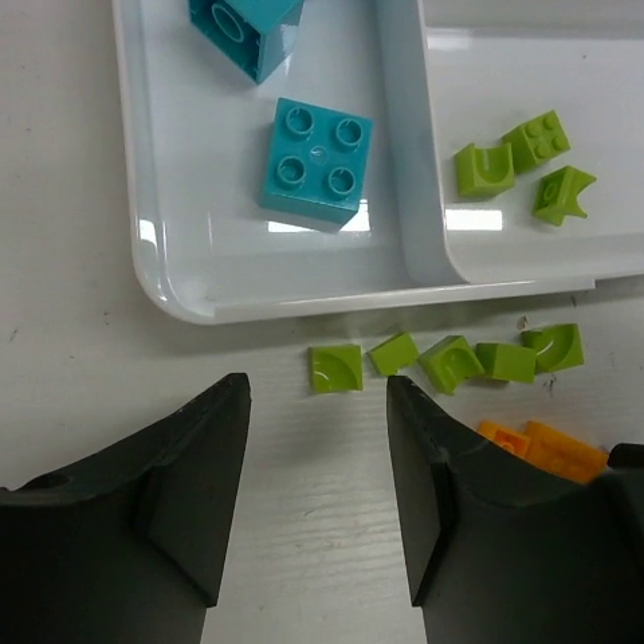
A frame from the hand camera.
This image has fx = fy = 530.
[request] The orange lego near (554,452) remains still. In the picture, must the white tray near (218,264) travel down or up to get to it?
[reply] Down.
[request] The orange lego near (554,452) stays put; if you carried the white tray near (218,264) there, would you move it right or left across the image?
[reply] Right.
